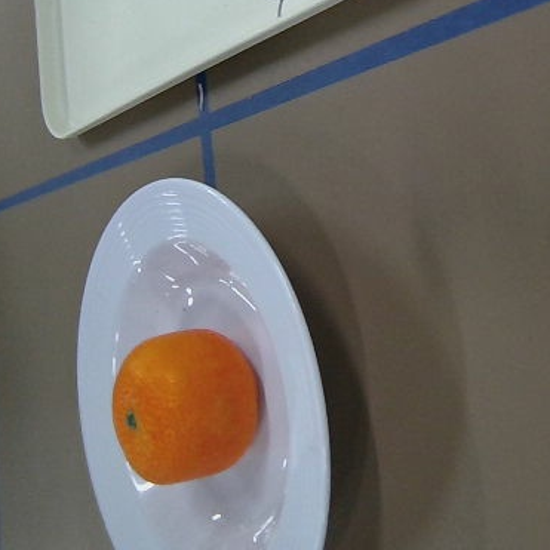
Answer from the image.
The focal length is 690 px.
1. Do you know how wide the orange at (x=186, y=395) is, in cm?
about 6.8 cm
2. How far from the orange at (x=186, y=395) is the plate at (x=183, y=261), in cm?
about 7.9 cm
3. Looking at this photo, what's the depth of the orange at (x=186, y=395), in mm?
about 297 mm
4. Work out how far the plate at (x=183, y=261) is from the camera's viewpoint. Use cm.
about 35.4 cm
